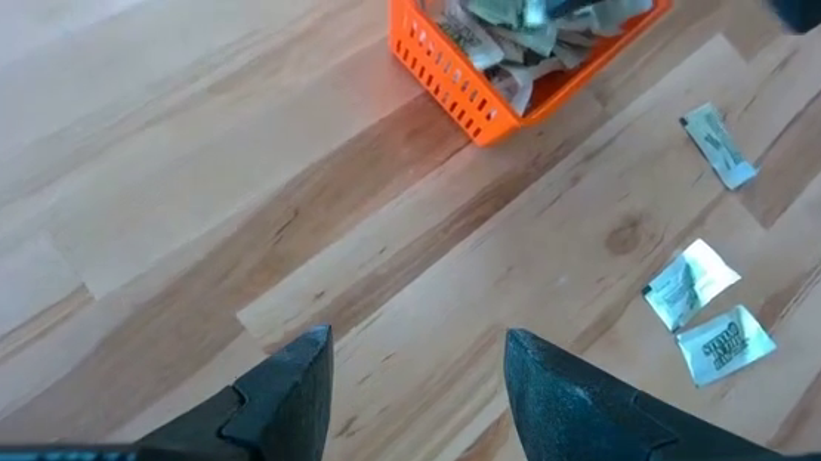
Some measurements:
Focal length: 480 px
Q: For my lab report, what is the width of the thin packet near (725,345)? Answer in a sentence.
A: The width across the thin packet near (725,345) works out to 36 mm.
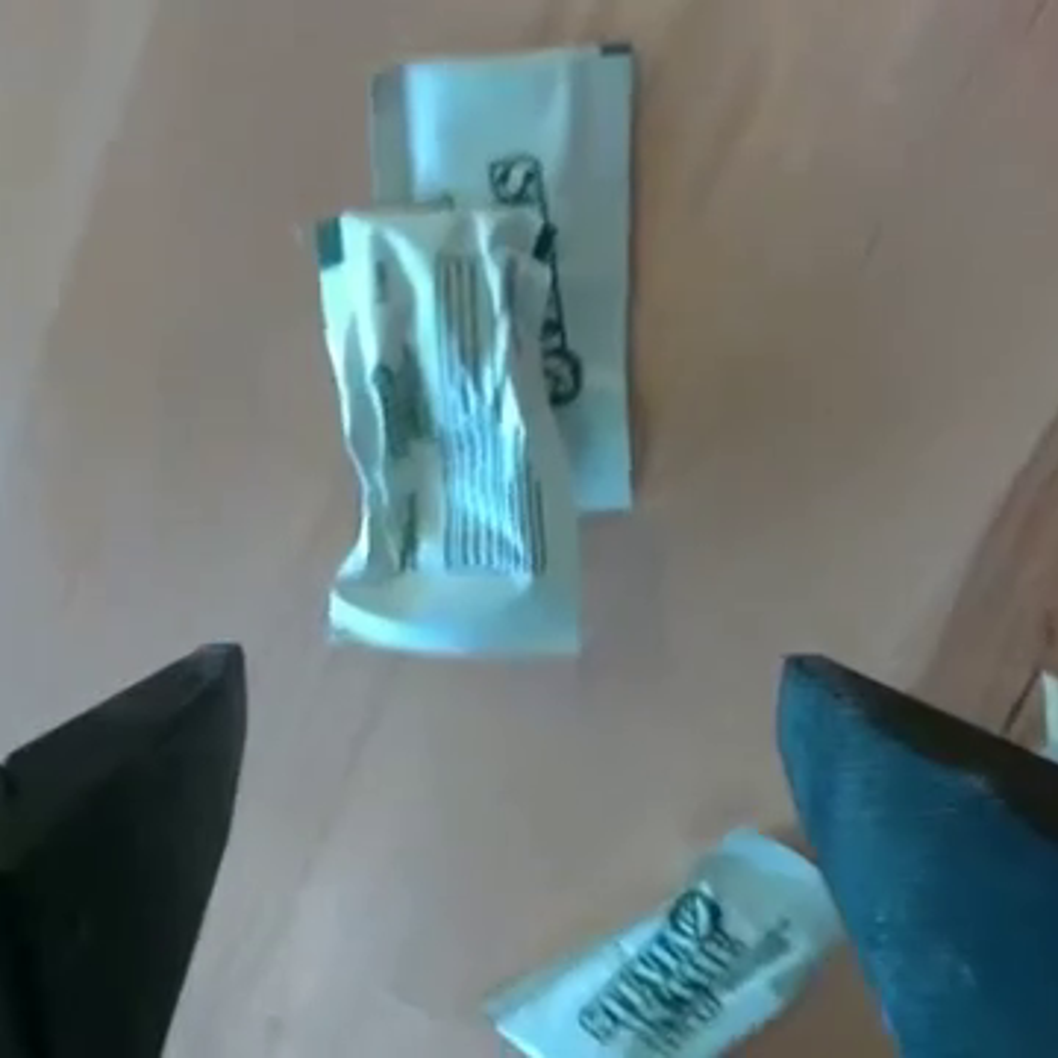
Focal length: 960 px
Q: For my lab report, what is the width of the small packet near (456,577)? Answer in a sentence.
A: The width across the small packet near (456,577) works out to 29 mm.
